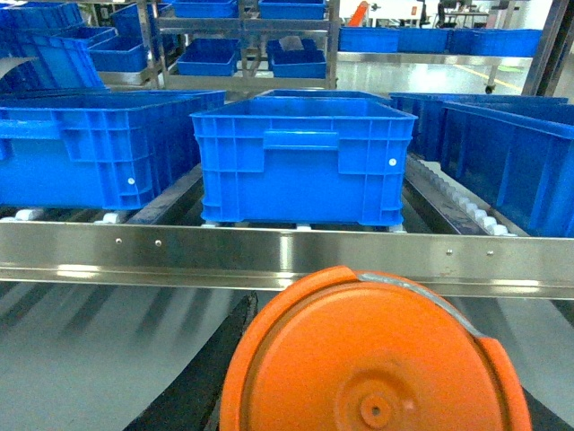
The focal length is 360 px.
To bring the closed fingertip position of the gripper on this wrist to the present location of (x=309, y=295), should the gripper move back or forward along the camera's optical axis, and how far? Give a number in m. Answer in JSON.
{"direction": "back", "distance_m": 0.033}

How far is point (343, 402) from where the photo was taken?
0.211 ft

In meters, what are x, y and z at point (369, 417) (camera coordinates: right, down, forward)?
(0.013, 0.034, 0.063)

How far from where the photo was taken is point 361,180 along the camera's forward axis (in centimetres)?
53.9

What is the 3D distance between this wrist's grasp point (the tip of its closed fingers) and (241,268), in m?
0.443

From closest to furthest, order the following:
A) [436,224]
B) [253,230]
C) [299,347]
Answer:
[299,347], [253,230], [436,224]

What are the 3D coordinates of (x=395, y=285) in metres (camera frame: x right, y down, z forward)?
(0.019, 0.012, 0.069)

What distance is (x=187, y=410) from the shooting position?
0.202 feet

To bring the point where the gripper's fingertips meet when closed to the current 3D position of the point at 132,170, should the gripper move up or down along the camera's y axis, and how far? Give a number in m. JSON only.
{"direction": "up", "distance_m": 0.109}

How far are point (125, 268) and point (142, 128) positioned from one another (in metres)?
0.227

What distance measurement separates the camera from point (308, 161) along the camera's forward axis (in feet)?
1.726

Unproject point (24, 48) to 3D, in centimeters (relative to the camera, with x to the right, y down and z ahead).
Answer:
(-75.0, -49.1, 100.0)

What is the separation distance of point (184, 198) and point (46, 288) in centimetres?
68.4

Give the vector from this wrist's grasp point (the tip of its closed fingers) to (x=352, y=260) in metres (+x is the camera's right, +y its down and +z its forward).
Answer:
(0.076, 0.031, 0.427)

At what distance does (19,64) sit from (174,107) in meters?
0.495

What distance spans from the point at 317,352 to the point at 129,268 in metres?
0.537

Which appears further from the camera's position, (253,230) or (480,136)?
(480,136)

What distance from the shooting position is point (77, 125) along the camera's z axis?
54.2cm

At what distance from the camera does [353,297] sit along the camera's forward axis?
0.221 ft

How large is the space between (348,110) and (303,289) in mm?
894

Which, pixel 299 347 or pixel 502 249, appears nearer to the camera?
pixel 299 347

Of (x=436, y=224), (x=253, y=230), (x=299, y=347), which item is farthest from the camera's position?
(x=436, y=224)

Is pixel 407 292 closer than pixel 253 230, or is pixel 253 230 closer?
pixel 407 292

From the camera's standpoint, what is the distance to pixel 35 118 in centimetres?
53.6

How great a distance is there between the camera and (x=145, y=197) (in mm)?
610

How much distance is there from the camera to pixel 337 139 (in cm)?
49.9
